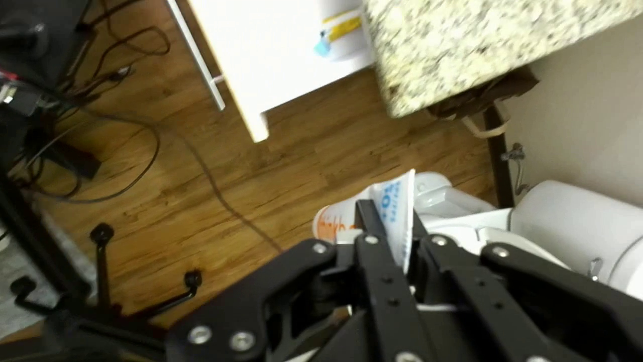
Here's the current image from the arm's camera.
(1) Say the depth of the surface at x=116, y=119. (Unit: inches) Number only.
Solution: 48.3
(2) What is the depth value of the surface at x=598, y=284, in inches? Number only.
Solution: 4.1
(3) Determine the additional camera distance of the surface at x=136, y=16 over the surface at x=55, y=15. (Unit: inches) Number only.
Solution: 25.5
